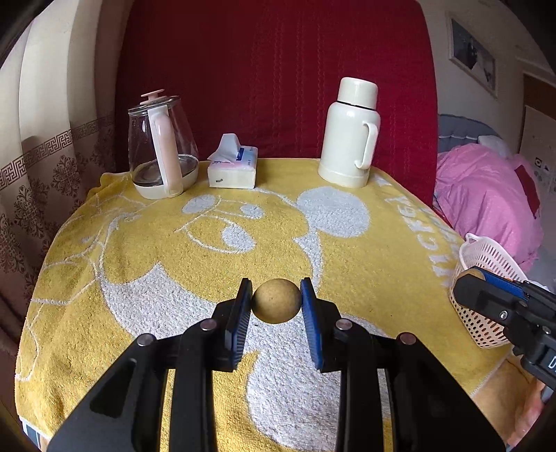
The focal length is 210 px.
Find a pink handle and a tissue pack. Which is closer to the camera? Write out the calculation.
Pink handle: pixel (165, 153), depth ≈ 28.3 cm
Tissue pack: pixel (233, 169), depth ≈ 38.7 cm
Comparison: 28.3 < 38.7
Answer: pink handle
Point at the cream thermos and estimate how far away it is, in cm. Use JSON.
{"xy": [349, 134], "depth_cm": 38.9}
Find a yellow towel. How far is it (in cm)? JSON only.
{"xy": [139, 250], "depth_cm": 25.7}
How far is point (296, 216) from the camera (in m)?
0.338
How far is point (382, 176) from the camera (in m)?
0.519
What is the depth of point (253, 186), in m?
0.409
